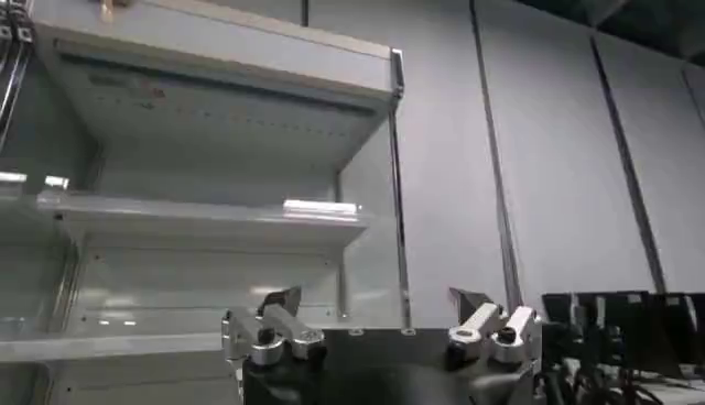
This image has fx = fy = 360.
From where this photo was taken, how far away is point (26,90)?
83cm
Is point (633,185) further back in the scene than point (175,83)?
Yes
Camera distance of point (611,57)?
296cm
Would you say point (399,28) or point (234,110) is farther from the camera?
Point (399,28)
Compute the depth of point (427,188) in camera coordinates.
195cm
